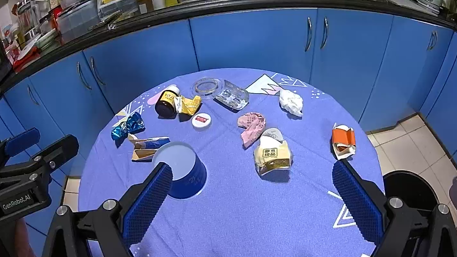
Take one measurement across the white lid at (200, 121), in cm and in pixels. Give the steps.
Physical size: about 4.0 cm
Opposite edges: (191, 121), (211, 121)
Apparent size = 211 - 191 = 20 px
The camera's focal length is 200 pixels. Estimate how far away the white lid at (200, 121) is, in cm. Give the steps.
Depth = focal length * physical size / apparent size = 200 * 4.0 / 20 = 40.0 cm
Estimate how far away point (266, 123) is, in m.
0.385
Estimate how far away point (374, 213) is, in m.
0.060
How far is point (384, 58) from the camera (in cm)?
70.5
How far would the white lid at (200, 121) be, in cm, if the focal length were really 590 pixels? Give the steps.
Depth = focal length * physical size / apparent size = 590 * 4.0 / 20 = 118.0 cm
